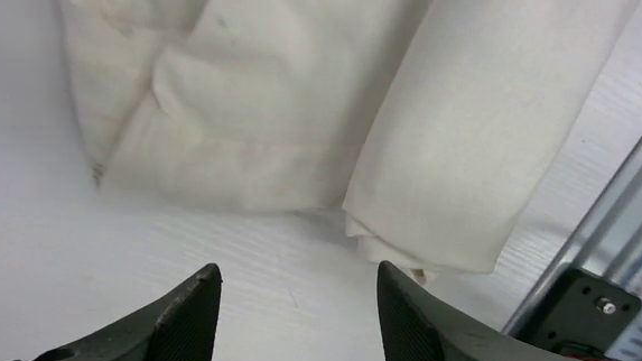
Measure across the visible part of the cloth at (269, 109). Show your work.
Physical size ≈ 24.3 cm
Endpoints: (77, 109), (577, 109)
Size in pixels = 577 − 77 = 500 px
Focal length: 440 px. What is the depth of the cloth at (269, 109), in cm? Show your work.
Depth = focal length × physical size / size in pixels = 440 × 24.3 / 500 = 21.4 cm
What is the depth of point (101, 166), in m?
0.235
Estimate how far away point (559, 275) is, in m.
0.302
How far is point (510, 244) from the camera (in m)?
0.291
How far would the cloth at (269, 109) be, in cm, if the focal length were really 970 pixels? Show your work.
Depth = focal length × physical size / size in pixels = 970 × 24.3 / 500 = 47.1 cm
